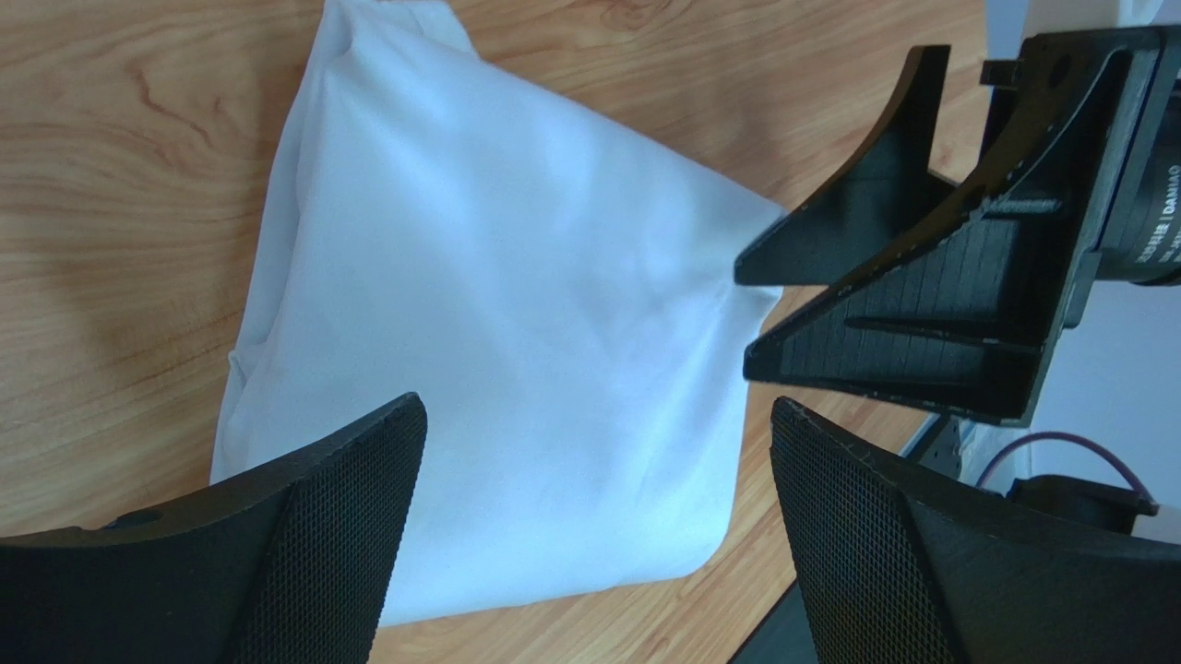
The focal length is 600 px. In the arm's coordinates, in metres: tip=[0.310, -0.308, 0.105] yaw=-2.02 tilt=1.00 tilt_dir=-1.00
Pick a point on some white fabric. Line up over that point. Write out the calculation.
White fabric: pixel (498, 243)
Where the gripper would land: (465, 379)
Gap right in the picture ≈ 0.014 m
Gap up in the picture ≈ 0.048 m
Picture right, in the arm's axes = (cos(yaw), sin(yaw)) = (cos(-2.02), sin(-2.02)) = (-0.434, -0.901)
Picture up, in the arm's axes = (-sin(yaw), cos(yaw)) = (0.901, -0.434)
Move = gap right × picture right + gap up × picture up = 0.014 × (-0.434, -0.901) + 0.048 × (0.901, -0.434) = (0.037, -0.033) m
New position = tip + move = (0.310, -0.308) + (0.037, -0.033) = (0.347, -0.341) m
Length of the move = √(0.037² + (-0.033)²) = 0.050 m
Lined up already (within 0.02 m)? 0.050 ≥ 0.02, so no
